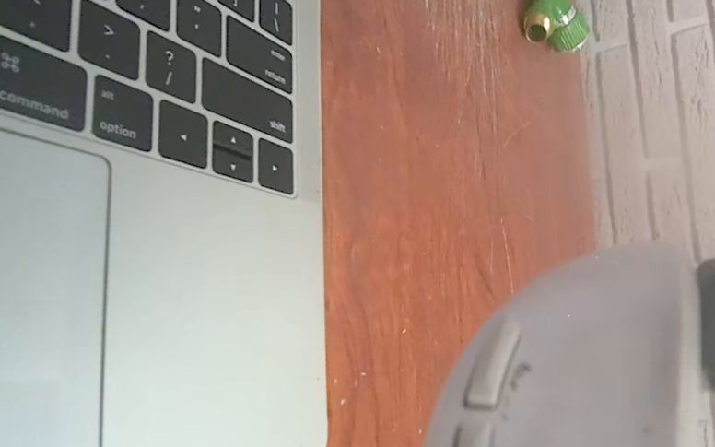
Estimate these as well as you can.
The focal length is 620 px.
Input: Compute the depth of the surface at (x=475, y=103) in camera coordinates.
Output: Roughly 0.416 meters
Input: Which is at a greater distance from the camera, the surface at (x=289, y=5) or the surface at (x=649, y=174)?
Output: The surface at (x=649, y=174)
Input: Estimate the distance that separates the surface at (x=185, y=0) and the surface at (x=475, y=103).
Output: Roughly 0.227 meters
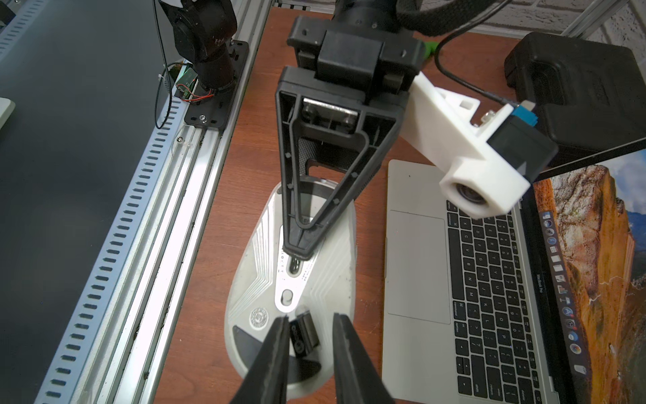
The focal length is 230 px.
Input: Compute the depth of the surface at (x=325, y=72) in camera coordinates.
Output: Roughly 0.117 meters
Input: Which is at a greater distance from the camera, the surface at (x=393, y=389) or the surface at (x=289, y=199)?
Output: The surface at (x=393, y=389)
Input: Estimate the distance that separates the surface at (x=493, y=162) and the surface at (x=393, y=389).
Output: Roughly 0.281 meters
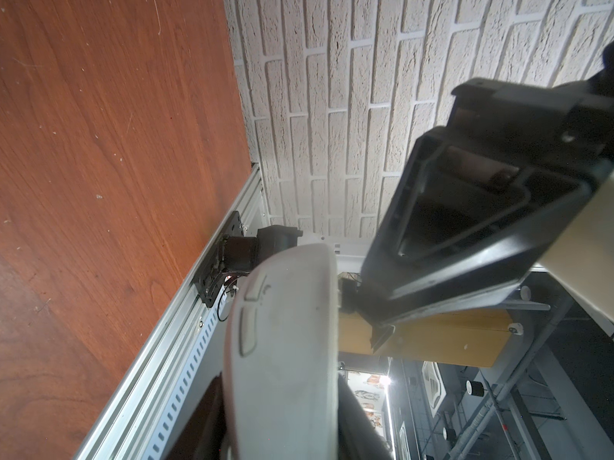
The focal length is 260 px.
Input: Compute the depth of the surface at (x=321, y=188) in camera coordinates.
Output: Roughly 0.718 meters
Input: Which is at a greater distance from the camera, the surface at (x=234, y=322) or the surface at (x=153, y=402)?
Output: The surface at (x=153, y=402)
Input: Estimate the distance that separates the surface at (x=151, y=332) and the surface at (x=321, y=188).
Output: Roughly 0.532 meters
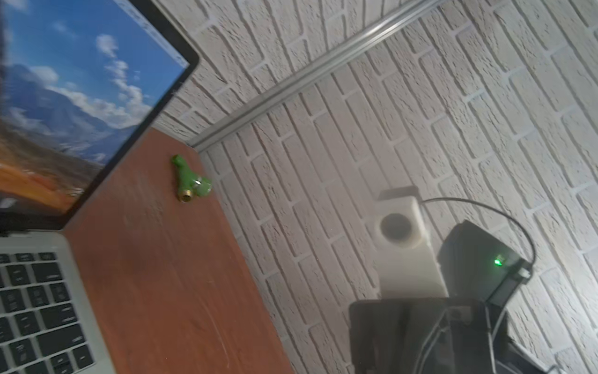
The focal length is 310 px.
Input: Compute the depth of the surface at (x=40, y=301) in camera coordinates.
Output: Roughly 0.258 meters
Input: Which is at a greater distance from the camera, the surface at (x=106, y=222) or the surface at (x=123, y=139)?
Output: The surface at (x=106, y=222)
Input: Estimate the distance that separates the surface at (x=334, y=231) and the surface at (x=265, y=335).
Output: Roughly 0.266 meters
